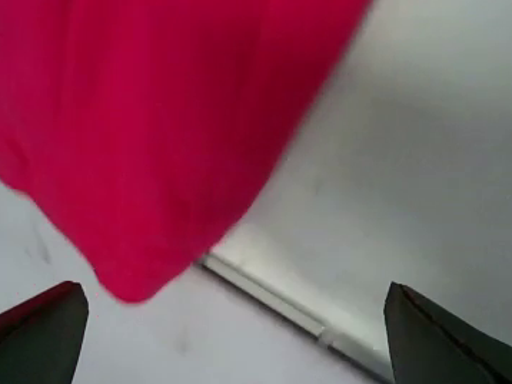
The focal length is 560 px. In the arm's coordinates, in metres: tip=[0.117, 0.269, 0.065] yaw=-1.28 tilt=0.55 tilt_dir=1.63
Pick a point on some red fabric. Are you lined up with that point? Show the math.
Red fabric: at (136, 37)
Going straight down, the gripper lands at: (323, 187)
Error right in the picture: about -0.054 m
Error up in the picture: about 0.045 m
Picture right, in the arm's axes = (cos(yaw), sin(yaw)) = (cos(-1.28), sin(-1.28)) = (0.287, -0.958)
Picture up, in the arm's axes = (-sin(yaw), cos(yaw)) = (0.958, 0.287)
Move = error right * picture right + error up * picture up = -0.054 * (0.287, -0.958) + 0.045 * (0.958, 0.287) = (0.028, 0.065) m
New position = tip + move = (0.117, 0.269) + (0.028, 0.065) = (0.145, 0.334) m
Length of the move = sqrt(0.028^2 + 0.065^2) = 0.071 m
Lined up (within 0.02 m)? 0.071 >= 0.02, so no
